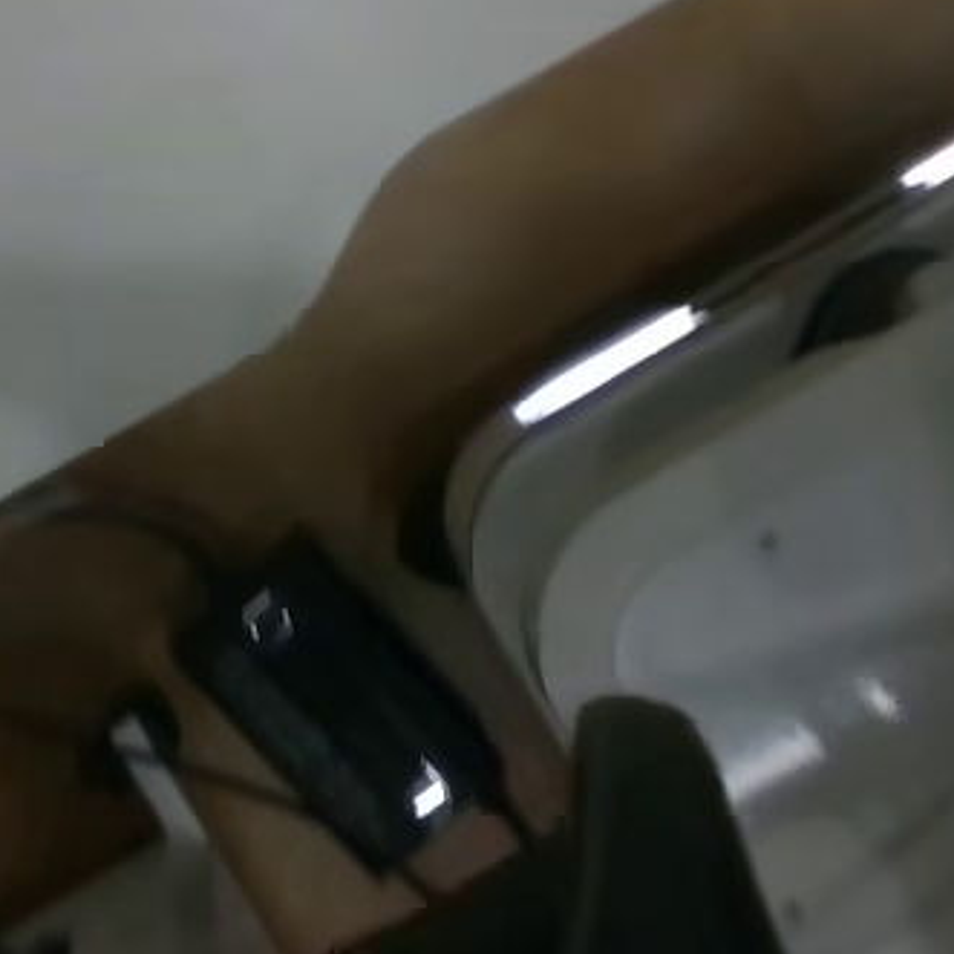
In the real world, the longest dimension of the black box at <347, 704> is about 245 mm.
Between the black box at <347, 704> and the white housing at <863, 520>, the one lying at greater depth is the black box.
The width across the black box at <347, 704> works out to 137 mm.
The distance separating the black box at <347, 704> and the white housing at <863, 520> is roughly 649 mm.
